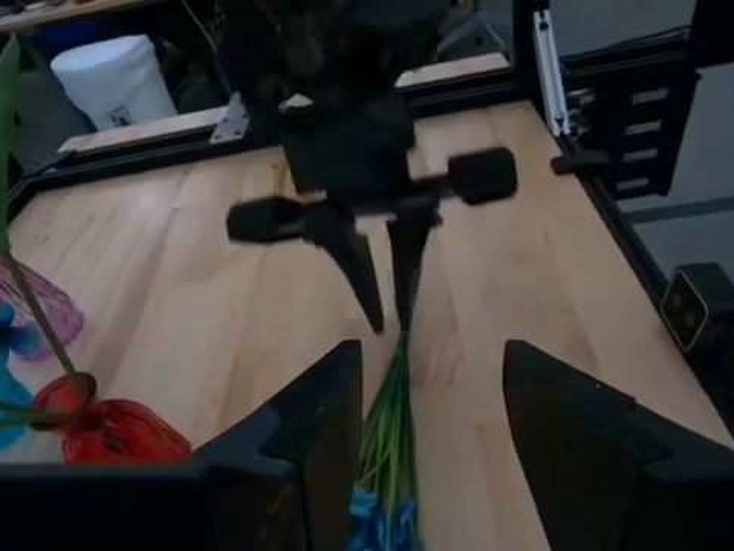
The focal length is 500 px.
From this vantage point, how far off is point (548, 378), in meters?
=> 0.083 meters
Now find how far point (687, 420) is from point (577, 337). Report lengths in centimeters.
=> 9.1 centimeters
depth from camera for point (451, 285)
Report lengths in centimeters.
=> 43.7 centimeters
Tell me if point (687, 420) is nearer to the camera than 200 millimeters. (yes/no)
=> no
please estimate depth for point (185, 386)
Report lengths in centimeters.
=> 41.6 centimeters
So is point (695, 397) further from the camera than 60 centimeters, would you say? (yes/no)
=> no
